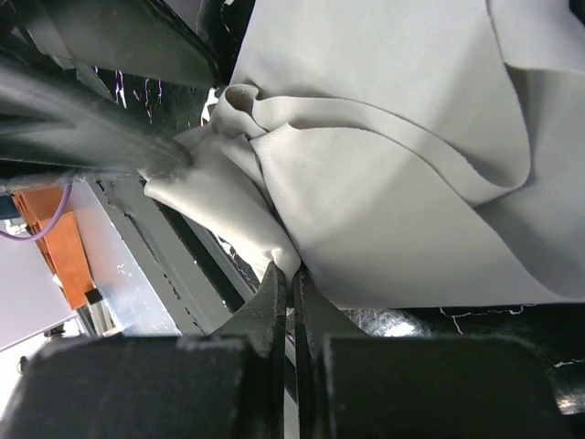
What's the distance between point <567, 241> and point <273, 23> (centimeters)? about 10.1 cm
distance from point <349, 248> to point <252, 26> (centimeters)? about 8.1 cm
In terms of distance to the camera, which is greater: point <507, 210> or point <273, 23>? point <273, 23>
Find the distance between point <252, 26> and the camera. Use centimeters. about 11.9 cm
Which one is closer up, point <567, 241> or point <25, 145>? point <567, 241>
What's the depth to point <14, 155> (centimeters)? about 11.5 cm
